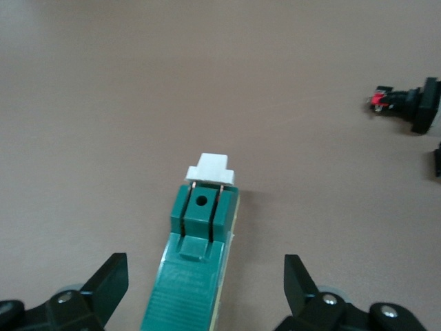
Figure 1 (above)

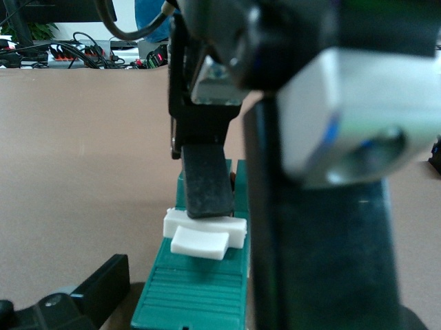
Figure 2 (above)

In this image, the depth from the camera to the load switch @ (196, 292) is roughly 11 cm.
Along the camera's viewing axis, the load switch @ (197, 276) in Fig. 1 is 18 cm out.
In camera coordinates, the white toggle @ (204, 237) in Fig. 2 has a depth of 12 cm.
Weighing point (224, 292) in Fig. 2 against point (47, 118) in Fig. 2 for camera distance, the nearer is point (224, 292) in Fig. 2.
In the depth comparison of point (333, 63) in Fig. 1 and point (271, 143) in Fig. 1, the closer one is point (271, 143) in Fig. 1.
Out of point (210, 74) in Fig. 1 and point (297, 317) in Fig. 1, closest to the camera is point (297, 317) in Fig. 1.
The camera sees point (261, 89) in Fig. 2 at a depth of 6 cm.
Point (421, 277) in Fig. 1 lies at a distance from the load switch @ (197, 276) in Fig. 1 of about 17 cm.
